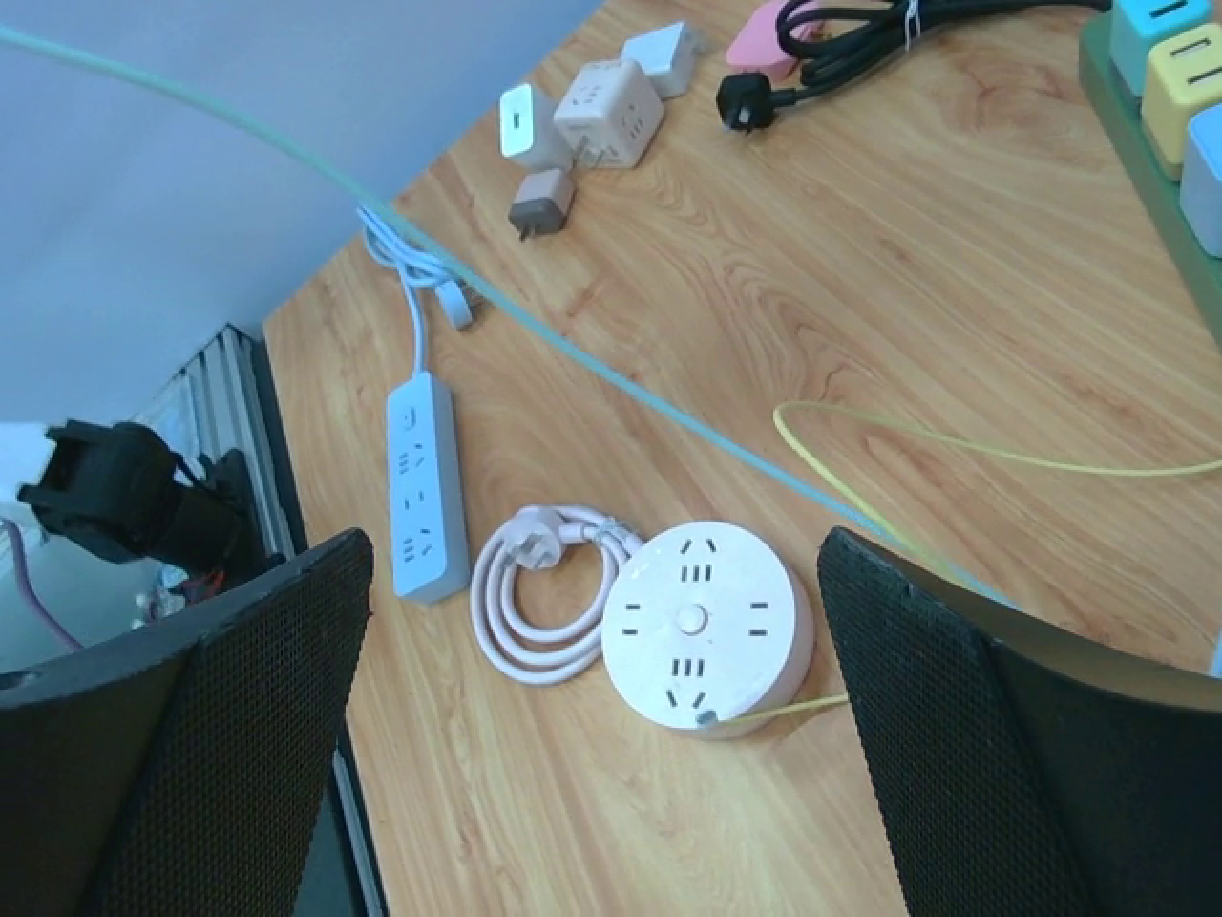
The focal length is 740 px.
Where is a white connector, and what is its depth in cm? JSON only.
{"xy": [608, 115], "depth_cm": 53.3}
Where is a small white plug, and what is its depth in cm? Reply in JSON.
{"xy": [531, 533], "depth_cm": 42.1}
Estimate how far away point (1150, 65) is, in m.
0.30
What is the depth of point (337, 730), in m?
0.13
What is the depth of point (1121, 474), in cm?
30.8
